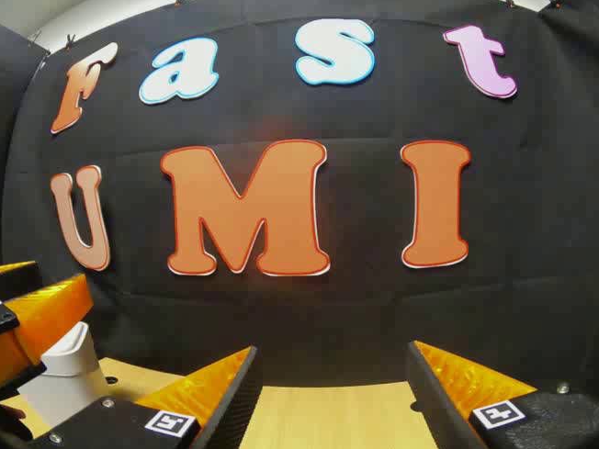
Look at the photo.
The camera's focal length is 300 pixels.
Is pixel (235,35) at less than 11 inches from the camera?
no
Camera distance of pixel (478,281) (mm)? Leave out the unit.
521
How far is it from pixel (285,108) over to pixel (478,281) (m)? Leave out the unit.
0.571
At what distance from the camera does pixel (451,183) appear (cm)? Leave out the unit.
51.6
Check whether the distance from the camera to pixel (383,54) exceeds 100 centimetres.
no
